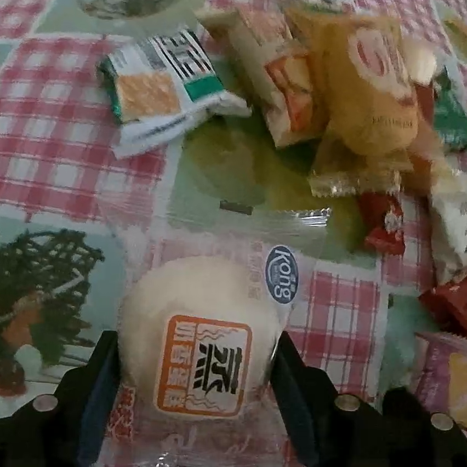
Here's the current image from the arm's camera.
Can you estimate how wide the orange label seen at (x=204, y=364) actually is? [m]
0.026 m

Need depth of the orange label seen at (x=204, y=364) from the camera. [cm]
9.5 cm

